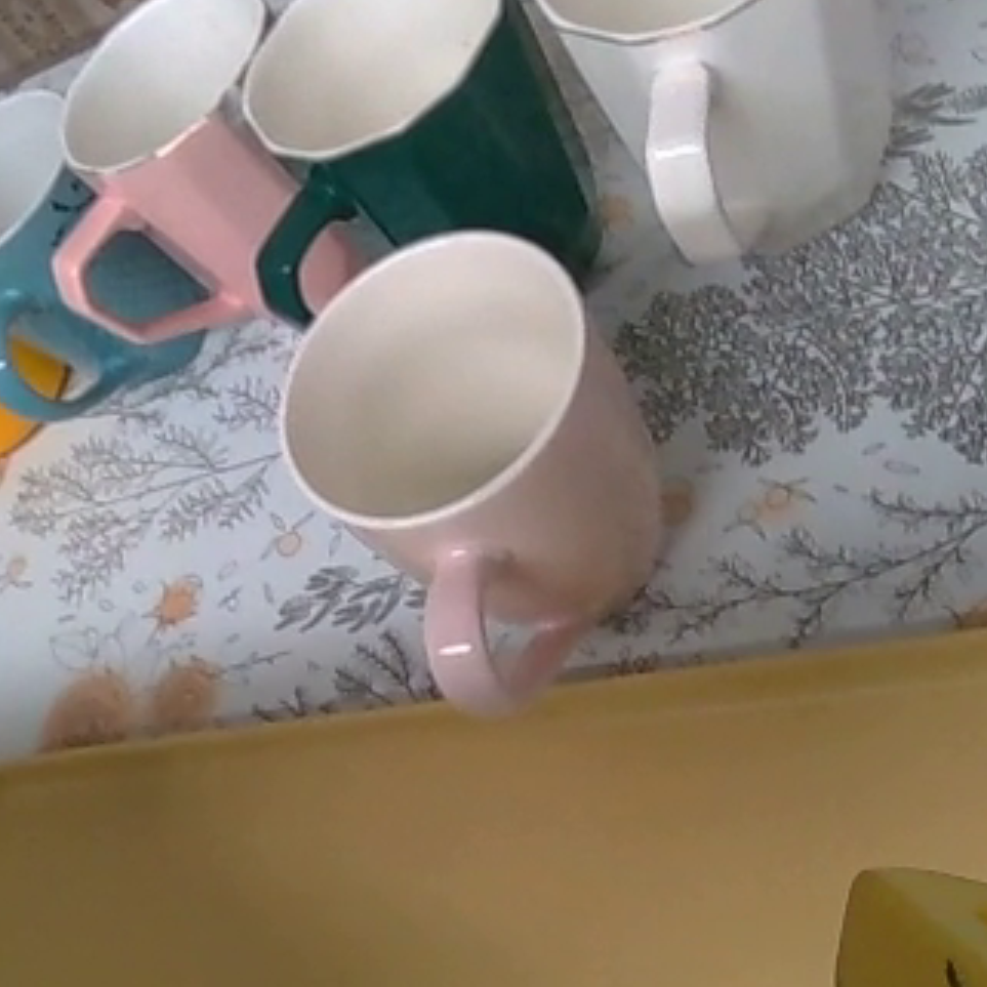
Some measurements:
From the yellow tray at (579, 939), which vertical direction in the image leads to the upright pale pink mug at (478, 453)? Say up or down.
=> up
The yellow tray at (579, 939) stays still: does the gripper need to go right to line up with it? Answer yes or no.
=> yes
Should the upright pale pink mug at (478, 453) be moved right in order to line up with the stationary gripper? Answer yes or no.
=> no
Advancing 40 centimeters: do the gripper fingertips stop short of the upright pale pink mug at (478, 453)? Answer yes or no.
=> no
